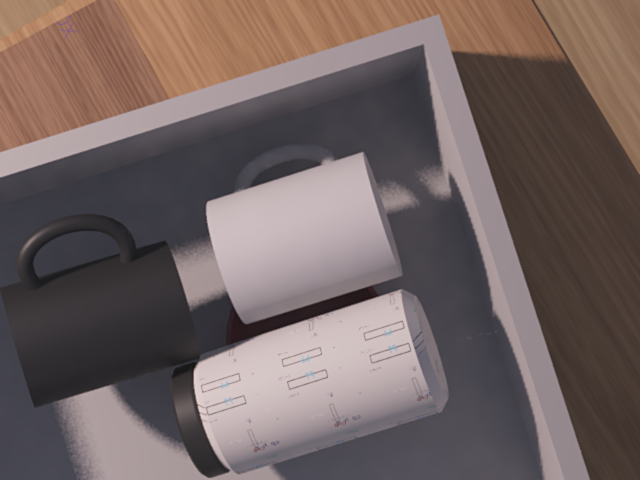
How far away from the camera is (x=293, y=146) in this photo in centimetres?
105.1

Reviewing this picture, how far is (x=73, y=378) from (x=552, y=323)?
312 mm

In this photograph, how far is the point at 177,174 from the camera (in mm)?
1081

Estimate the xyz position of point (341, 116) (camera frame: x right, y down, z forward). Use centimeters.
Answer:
(1.4, -8.0, 108.3)

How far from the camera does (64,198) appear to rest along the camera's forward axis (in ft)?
3.544

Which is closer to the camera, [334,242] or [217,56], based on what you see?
[334,242]

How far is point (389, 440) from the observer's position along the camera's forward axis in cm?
107.2

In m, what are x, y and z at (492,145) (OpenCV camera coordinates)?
(0.111, -0.061, 1.086)

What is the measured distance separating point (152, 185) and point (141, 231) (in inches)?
1.20

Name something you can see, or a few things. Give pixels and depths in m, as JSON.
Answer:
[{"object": "mug", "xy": [97, 314], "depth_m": 0.965}]

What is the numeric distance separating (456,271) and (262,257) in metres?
0.159

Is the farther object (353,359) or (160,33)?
(160,33)

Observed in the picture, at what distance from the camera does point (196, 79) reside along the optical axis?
1.087m

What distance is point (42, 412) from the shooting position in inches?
42.23

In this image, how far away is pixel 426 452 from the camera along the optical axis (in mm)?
1072

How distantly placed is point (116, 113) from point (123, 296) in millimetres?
164

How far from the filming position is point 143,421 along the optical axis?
107.3 centimetres

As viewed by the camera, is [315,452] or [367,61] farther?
[315,452]
